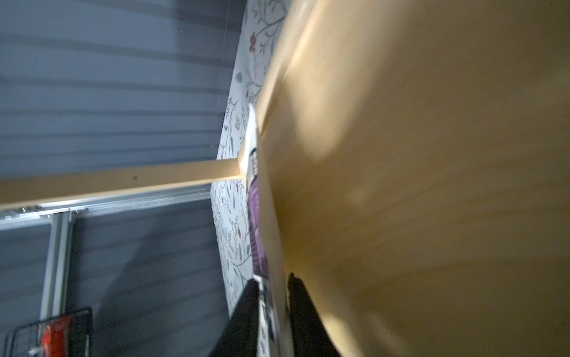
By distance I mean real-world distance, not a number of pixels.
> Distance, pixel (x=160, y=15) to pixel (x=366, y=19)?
289 millimetres.
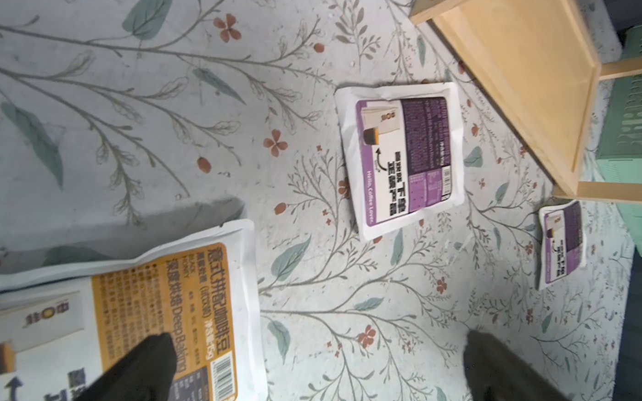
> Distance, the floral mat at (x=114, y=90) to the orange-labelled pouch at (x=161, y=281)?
82 millimetres.
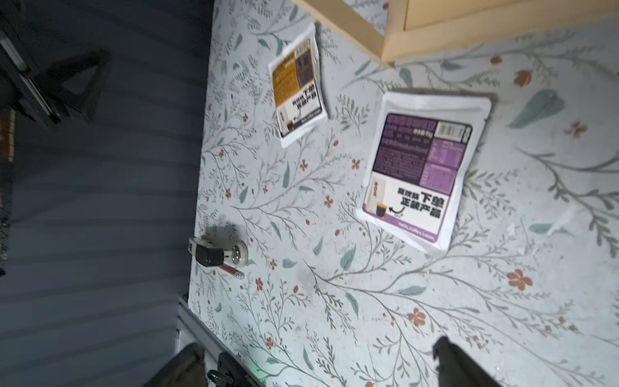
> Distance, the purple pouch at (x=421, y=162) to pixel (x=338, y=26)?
123 millimetres.
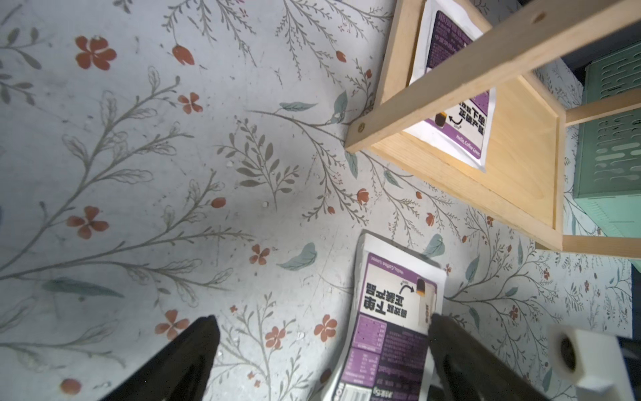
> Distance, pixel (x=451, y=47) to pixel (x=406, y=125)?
119 millimetres.
